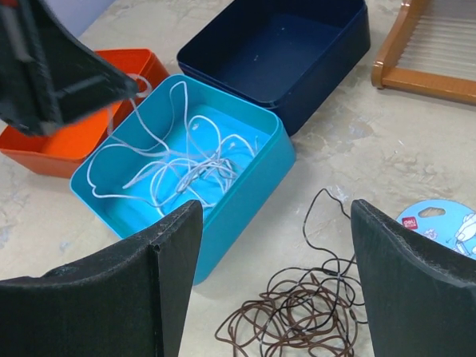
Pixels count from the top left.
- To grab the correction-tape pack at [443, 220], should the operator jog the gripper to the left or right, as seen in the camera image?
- right
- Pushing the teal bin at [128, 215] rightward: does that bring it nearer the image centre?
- yes
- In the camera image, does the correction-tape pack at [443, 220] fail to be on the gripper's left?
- yes
